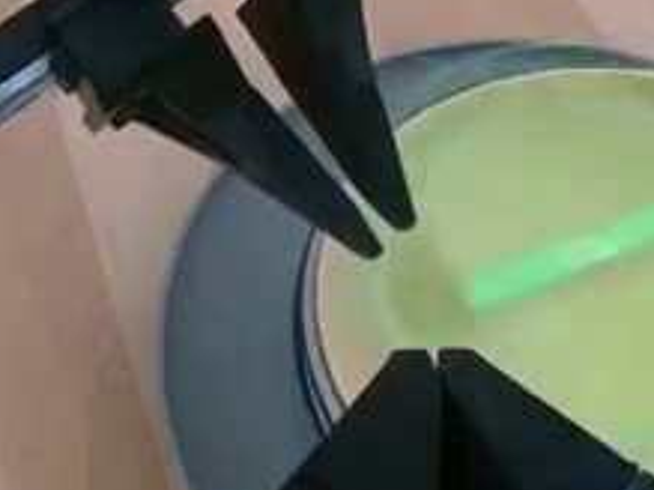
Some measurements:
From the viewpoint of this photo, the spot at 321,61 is 227 millimeters away.
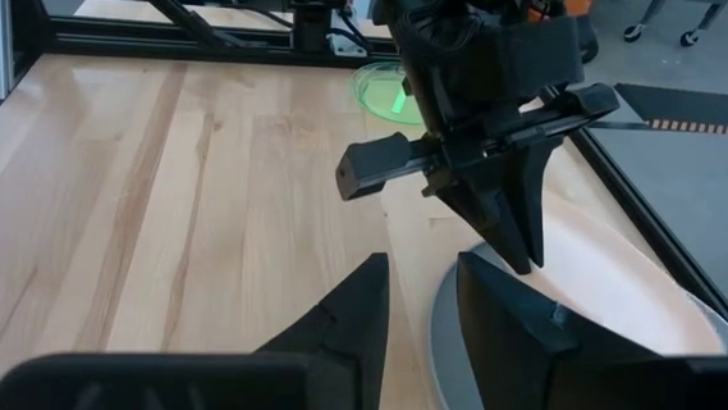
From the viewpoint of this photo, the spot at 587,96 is 248 millimeters away.
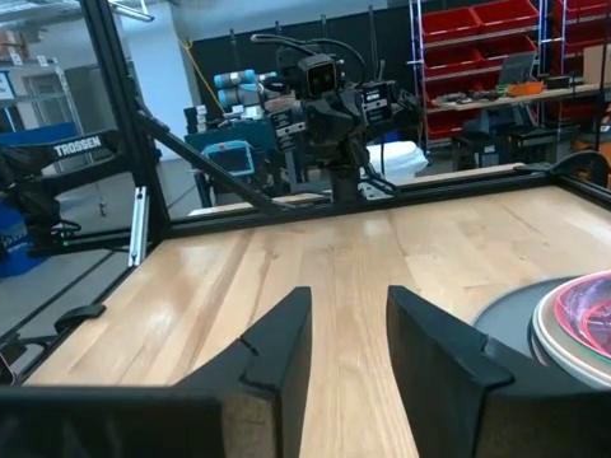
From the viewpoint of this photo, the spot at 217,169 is 735 millimeters away.
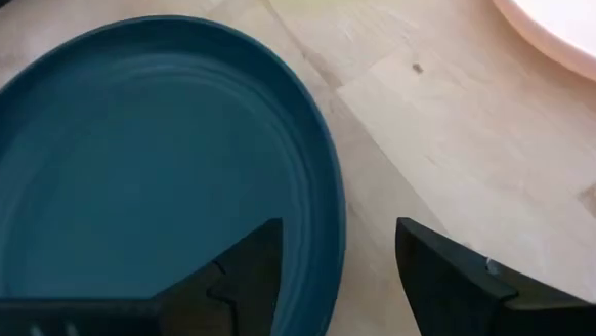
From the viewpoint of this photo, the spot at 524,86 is 140 millimeters away.
